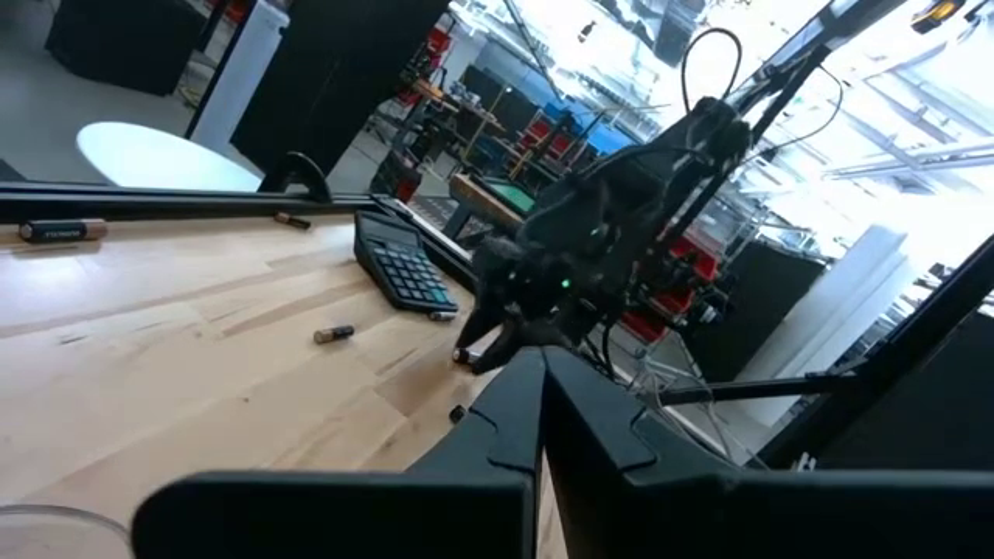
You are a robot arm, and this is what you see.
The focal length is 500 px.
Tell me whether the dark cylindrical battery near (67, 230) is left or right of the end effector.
To reach the dark cylindrical battery near (67, 230), the hand has to go left.
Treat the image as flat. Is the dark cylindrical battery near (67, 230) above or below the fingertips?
In the image, the dark cylindrical battery near (67, 230) is above the fingertips.
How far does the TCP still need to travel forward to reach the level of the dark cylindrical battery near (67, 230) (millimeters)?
To be level with the dark cylindrical battery near (67, 230), the gripper must still advance 236 mm.
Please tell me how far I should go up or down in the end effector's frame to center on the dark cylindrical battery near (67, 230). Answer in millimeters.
For the arm to point straight at the dark cylindrical battery near (67, 230), its up/down shift in the end effector's frame is 27 mm down.
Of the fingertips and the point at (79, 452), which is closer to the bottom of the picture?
The point at (79, 452) is closer to the bottom edge than the fingertips.
